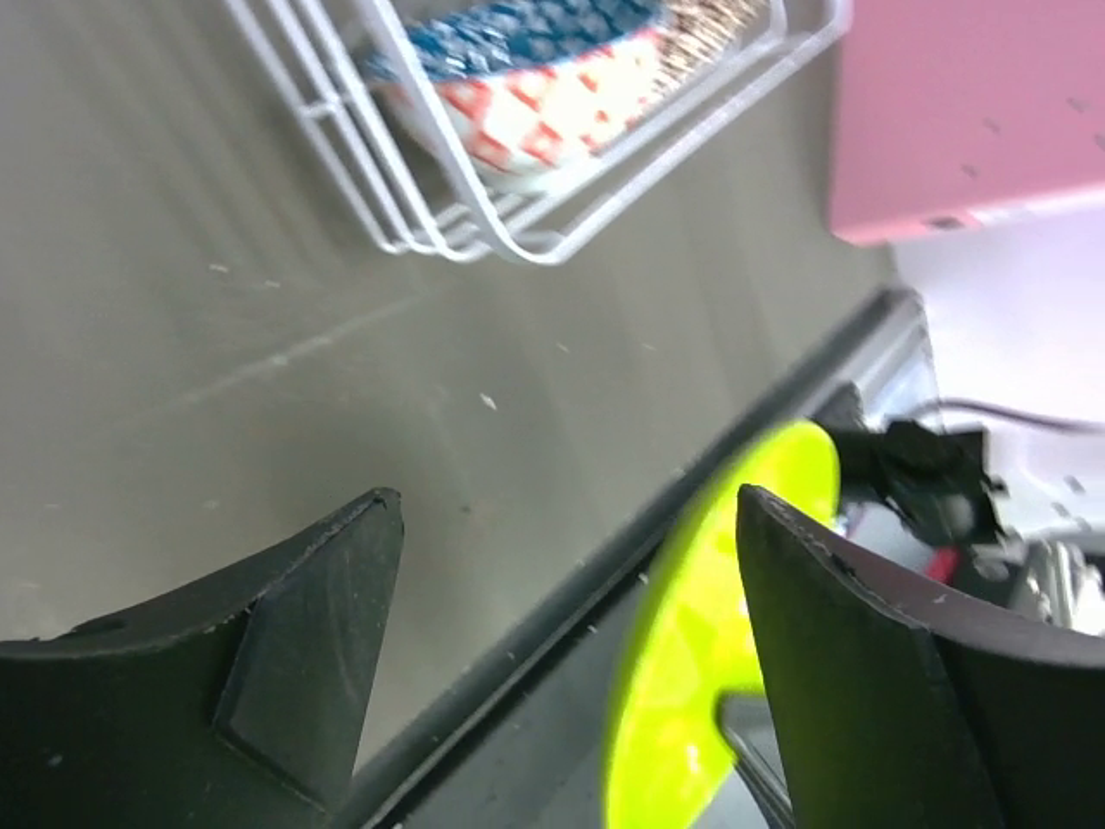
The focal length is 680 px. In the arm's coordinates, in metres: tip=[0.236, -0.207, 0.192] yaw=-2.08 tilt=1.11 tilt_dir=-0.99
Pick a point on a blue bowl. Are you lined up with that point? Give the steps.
Blue bowl: at (492, 38)
Spot straight below the gripper: (277, 477)
Error right in the picture ≈ 0.067 m
Error up in the picture ≈ 0.191 m
Picture right, in the arm's axes = (cos(yaw), sin(yaw)) = (cos(-2.08), sin(-2.08)) = (-0.487, -0.873)
Picture up, in the arm's axes = (-sin(yaw), cos(yaw)) = (0.873, -0.487)
Move = error right × picture right + error up × picture up = 0.067 × (-0.487, -0.873) + 0.191 × (0.873, -0.487) = (0.134, -0.152) m
Goal = tip + move = (0.236, -0.207) + (0.134, -0.152) = (0.370, -0.359) m
Distance to move = √(0.134² + (-0.152)²) = 0.203 m
Lined up (within 0.02 m)? 0.203 ≥ 0.02, so no
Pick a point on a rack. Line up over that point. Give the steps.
Rack: at (397, 199)
Spot straight below the gripper: (277, 477)
Error right in the picture ≈ 0.049 m
Error up in the picture ≈ 0.127 m
Picture right, in the arm's axes = (cos(yaw), sin(yaw)) = (cos(-2.08), sin(-2.08)) = (-0.487, -0.873)
Picture up, in the arm's axes = (-sin(yaw), cos(yaw)) = (0.873, -0.487)
Move = error right × picture right + error up × picture up = 0.049 × (-0.487, -0.873) + 0.127 × (0.873, -0.487) = (0.087, -0.105) m
Goal = tip + move = (0.236, -0.207) + (0.087, -0.105) = (0.323, -0.312) m
Distance to move = √(0.087² + (-0.105)²) = 0.136 m
Lined up already (within 0.02 m)? 0.136 ≥ 0.02, so no
